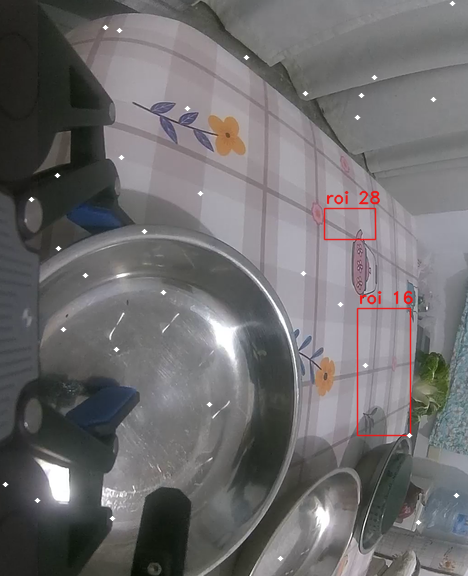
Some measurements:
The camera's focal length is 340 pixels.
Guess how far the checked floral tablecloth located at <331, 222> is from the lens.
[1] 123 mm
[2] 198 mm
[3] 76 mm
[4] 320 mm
4
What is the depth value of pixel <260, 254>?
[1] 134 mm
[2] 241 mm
2
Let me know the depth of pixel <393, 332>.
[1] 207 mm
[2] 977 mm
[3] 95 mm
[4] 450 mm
4
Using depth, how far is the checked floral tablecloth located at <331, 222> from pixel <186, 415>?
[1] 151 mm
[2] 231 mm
2
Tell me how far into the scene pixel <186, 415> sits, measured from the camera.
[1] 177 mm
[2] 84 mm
1
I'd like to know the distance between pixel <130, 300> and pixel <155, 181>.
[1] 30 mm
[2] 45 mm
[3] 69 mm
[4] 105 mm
3
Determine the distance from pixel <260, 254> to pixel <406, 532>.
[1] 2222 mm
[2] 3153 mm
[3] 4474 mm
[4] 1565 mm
1
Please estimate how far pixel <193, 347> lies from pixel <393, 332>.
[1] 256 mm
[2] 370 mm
2
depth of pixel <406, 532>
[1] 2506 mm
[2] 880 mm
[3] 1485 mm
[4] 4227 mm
3
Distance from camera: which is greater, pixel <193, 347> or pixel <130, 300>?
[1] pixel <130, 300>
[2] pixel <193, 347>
2
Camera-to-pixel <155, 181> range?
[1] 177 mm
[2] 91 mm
1
